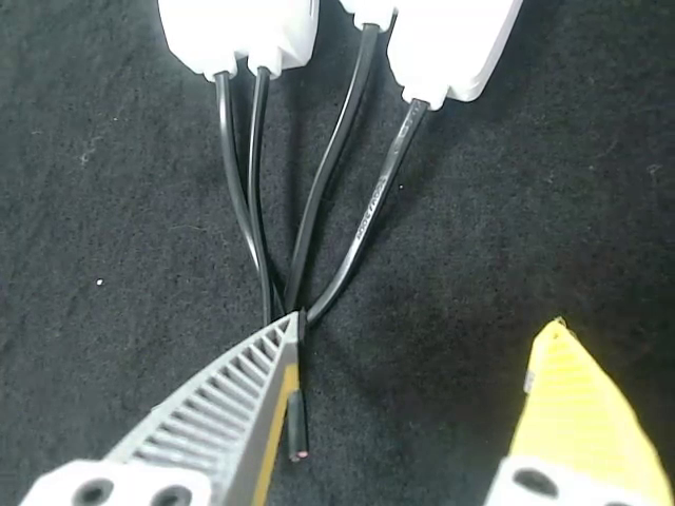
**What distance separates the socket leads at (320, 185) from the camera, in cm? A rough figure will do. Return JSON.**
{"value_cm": 16}

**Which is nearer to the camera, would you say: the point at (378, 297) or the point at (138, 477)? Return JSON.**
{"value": "point at (138, 477)"}

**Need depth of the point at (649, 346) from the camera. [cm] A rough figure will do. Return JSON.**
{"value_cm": 13}

